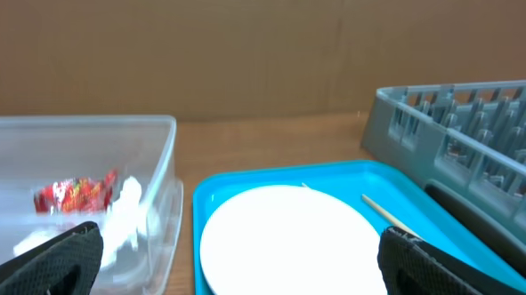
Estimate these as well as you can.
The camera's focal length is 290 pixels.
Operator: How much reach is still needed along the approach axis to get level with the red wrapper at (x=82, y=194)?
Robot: 16.7 centimeters
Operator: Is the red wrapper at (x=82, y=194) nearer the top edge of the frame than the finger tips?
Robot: yes
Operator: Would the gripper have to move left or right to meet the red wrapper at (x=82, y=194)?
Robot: left
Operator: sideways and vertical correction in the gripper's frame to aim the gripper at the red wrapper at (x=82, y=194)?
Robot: left 16.3 centimeters, then down 11.1 centimeters
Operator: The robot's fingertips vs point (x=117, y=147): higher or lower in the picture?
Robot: lower
